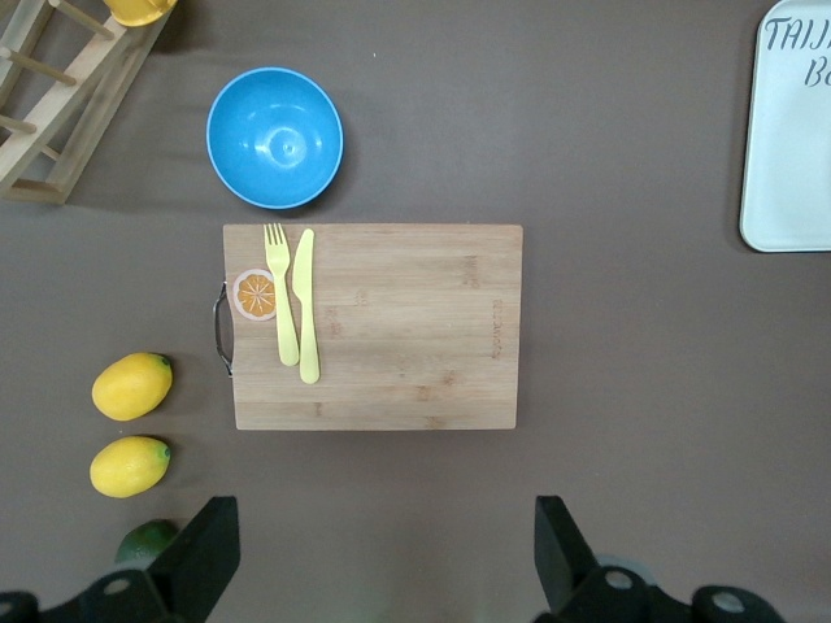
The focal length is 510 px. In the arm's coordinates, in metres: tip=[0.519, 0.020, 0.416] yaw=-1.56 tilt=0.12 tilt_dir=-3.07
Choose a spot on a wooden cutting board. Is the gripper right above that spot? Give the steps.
Wooden cutting board: at (417, 301)
Going straight down, the gripper lands at: (407, 299)
Offset right in the image ≈ 0.010 m
Offset up in the image ≈ -0.003 m
Image right, in the arm's axes = (cos(yaw), sin(yaw)) = (cos(-1.56), sin(-1.56)) = (0.011, -1.000)
Image up, in the arm's axes = (-sin(yaw), cos(yaw)) = (1.000, 0.011)
Move = offset right × image right + offset up × image up = 0.010 × (0.011, -1.000) + (-0.003) × (1.000, 0.011) = (-0.003, -0.010) m
Target = tip + move = (0.519, 0.020) + (-0.003, -0.010) = (0.516, 0.010) m
Distance to move = √((-0.003)² + (-0.010)²) = 0.010 m
Lined up (within 0.02 m)? 0.010 < 0.02, so yes
